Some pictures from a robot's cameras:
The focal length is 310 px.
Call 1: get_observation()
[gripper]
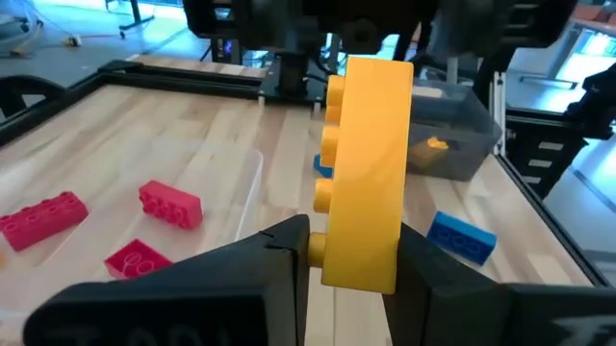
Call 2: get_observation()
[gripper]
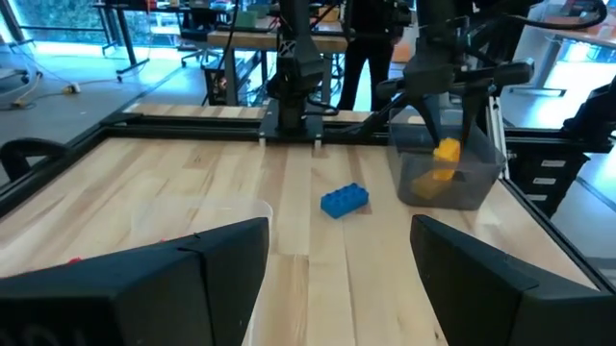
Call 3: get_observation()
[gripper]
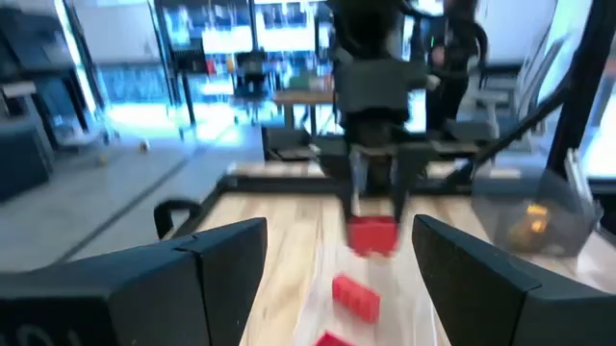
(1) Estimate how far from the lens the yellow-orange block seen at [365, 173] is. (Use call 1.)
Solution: 86 mm
